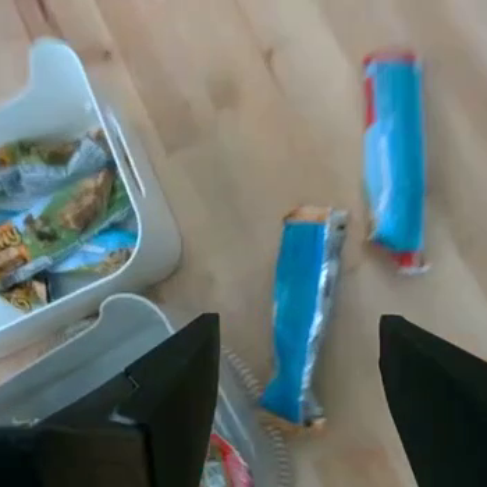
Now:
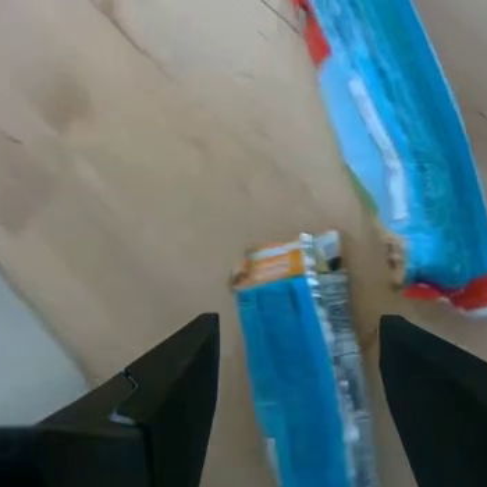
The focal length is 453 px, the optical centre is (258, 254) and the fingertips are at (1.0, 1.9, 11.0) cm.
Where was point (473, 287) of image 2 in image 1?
[405, 255]
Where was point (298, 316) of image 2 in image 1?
[314, 245]
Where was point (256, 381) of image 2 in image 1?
[279, 272]
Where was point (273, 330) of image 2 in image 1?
[297, 248]
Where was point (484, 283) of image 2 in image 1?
[410, 255]
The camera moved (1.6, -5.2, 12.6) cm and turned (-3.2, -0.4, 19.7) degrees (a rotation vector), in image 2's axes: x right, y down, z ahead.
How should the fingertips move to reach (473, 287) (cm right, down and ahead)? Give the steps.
Match in image 1: (405, 255)
Lens distortion: small
With the camera's turn undone = (405, 255) rotated by (3.2, 0.4, -19.7) degrees = (396, 180)
Disparity in y = 180 - 287 = -107 px
Pixels from centre = 180 - 254 = -74 px
Depth = (focal length × move down - pixels from centre × move ahead) / disparity = (453 × (-5.2) - (-74) × 12.6) / (-107) = (-2355.6 - (-932.4)) / (-107) = -1423.2 / (-107) = 13.3 cm
Right of the camera = (x - centre x) × depth / focal length = (473 - 258) × 13.3 / 453 = 6.3 cm
Down from the camera = (y - centre y) × depth / focal length = (287 - 254) × 13.3 / 453 = 1.0 cm
From the fingertips = (right, down, depth) - fingertips = (6.3, 1.0, 13.3) - (1.0, 1.9, 11.0) = (5.3, -0.9, 2.3) cm
Would the fingertips close on that exact spot? no
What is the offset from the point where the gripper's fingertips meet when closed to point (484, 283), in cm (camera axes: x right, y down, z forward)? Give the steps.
Match in image 1: (410, 255)
Lens distortion: small
With the camera's turn undone = (410, 255) rotated by (3.2, 0.4, -19.7) degrees = (401, 178)
Disparity in y = 178 - 283 = -105 px
Pixels from centre = 178 - 254 = -76 px
Depth = (focal length × move down - pixels from centre × move ahead) / disparity = (453 × (-5.2) - (-76) × 12.6) / (-105) = (-2355.6 - (-957.6)) / (-105) = -1398 / (-105) = 13.3 cm
Right of the camera = (x - centre x) × depth / focal length = (484 - 258) × 13.3 / 453 = 6.6 cm
Down from the camera = (y - centre y) × depth / focal length = (283 - 254) × 13.3 / 453 = 0.9 cm
From the fingertips = (right, down, depth) - fingertips = (6.6, 0.9, 13.3) - (1.0, 1.9, 11.0) = (5.6, -1.0, 2.3) cm
Would the fingertips close on that exact spot? no
